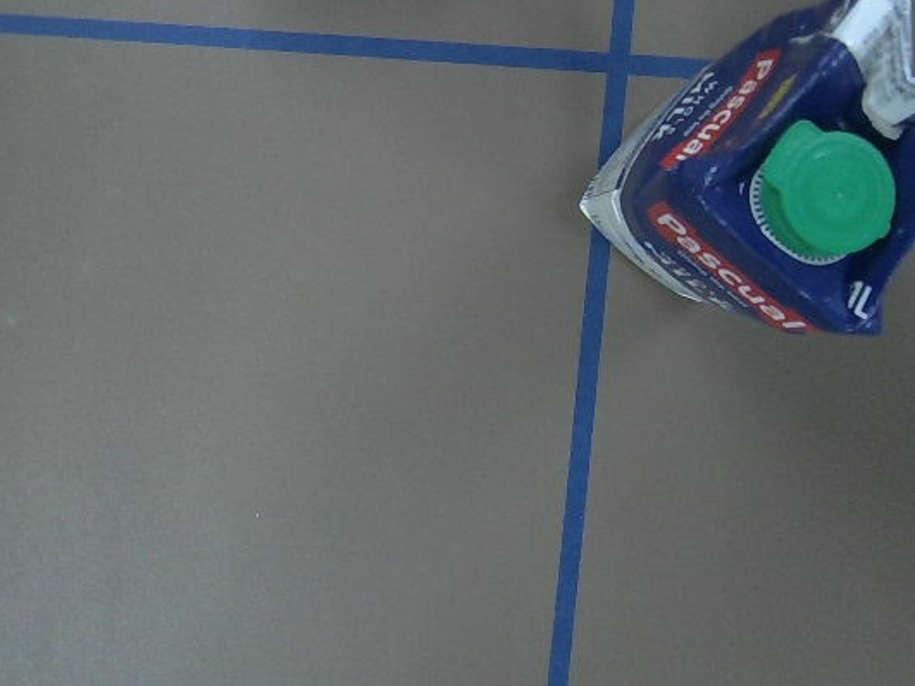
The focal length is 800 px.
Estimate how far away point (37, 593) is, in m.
0.42
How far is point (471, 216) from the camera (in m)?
0.40
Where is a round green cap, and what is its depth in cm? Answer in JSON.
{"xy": [829, 190], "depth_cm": 19.6}
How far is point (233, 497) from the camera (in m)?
0.41
